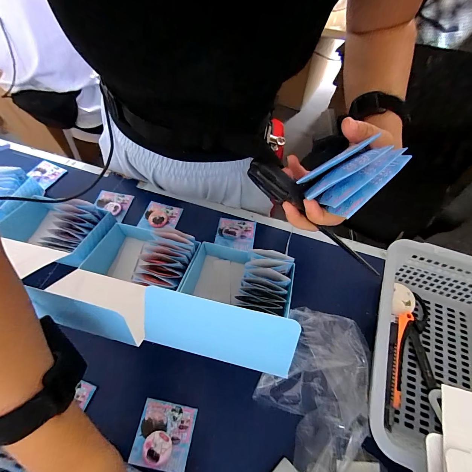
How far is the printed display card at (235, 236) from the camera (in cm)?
47.7
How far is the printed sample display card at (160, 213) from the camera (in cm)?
49.7
